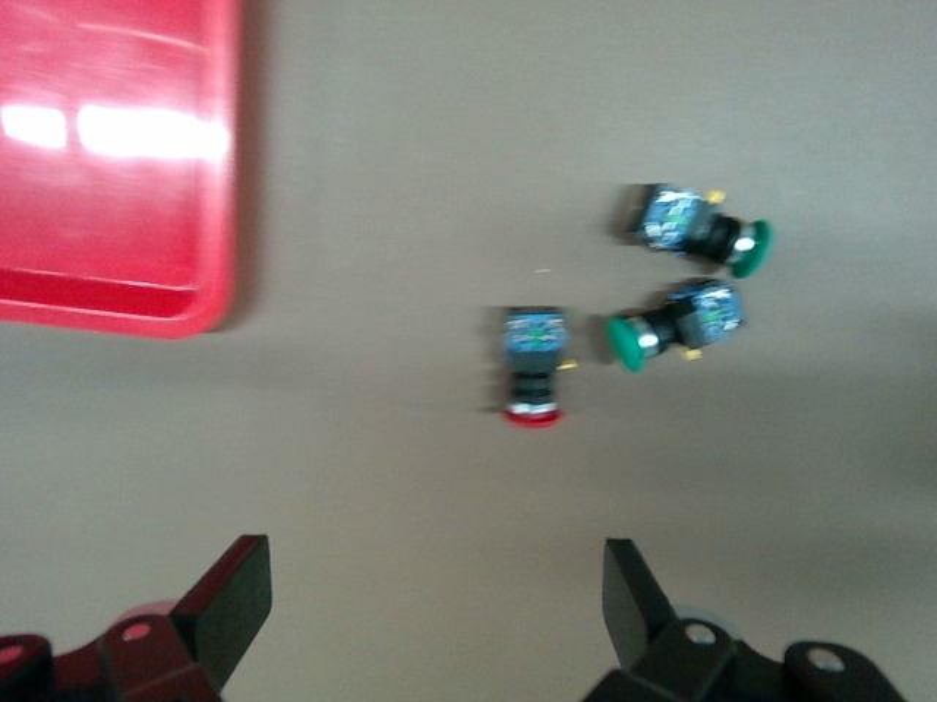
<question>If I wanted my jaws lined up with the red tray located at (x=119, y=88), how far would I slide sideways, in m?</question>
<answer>Left 0.192 m</answer>
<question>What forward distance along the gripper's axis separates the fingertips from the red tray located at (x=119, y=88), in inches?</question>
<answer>6.9 in</answer>
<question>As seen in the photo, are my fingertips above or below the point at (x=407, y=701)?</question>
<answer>Above</answer>
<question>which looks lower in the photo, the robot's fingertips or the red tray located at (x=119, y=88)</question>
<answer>The robot's fingertips</answer>
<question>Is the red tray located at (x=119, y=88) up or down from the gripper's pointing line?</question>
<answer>Up</answer>
